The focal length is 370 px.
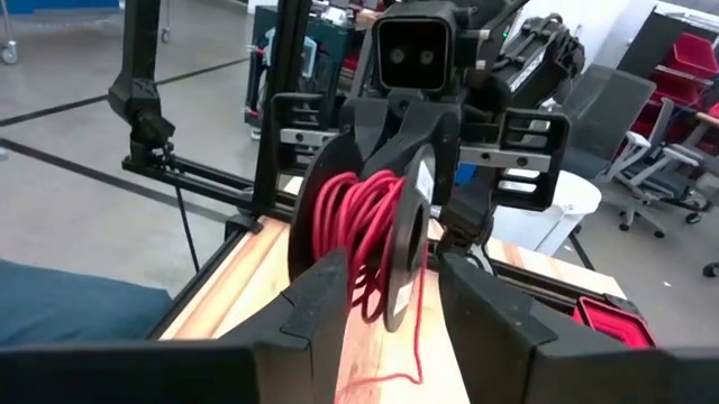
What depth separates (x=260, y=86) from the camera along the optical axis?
8.161ft

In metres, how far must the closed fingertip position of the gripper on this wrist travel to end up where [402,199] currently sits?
0.022

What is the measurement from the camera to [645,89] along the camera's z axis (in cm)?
242.6

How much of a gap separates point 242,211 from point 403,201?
1.962 ft

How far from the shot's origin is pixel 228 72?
3.732 metres

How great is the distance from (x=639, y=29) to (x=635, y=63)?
0.359 meters

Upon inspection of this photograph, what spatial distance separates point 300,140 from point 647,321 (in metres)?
2.547

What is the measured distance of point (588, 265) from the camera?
94.84 inches

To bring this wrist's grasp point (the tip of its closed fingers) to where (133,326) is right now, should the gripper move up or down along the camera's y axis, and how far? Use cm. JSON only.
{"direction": "down", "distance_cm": 15.4}

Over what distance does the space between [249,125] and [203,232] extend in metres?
1.144

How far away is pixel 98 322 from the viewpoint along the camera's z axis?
0.507 m

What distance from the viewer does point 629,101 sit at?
248.4 cm

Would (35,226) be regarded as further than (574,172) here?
No

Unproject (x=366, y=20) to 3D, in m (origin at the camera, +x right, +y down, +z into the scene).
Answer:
(0.032, -1.098, 2.165)

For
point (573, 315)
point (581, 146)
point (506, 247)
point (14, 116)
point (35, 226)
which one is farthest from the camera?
point (581, 146)

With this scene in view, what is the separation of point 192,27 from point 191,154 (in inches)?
139.86

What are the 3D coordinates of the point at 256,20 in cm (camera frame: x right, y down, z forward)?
(-66.2, -115.9, 228.3)

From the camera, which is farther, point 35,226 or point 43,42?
point 43,42

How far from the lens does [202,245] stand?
5.351ft

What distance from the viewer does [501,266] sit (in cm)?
70.3

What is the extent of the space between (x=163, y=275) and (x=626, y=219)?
3.504 metres

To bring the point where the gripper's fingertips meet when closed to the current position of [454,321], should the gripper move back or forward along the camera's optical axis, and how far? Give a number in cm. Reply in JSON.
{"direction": "back", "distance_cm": 2.0}

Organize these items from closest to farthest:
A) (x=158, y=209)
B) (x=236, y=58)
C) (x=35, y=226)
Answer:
(x=35, y=226), (x=158, y=209), (x=236, y=58)

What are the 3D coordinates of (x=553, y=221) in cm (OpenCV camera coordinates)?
(90.2, 8.3, 170.1)

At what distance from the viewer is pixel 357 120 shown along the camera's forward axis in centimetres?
19.9

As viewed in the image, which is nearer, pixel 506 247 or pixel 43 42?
pixel 506 247

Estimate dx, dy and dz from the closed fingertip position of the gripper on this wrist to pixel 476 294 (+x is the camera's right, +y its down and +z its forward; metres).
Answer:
(0.014, 0.001, -0.033)
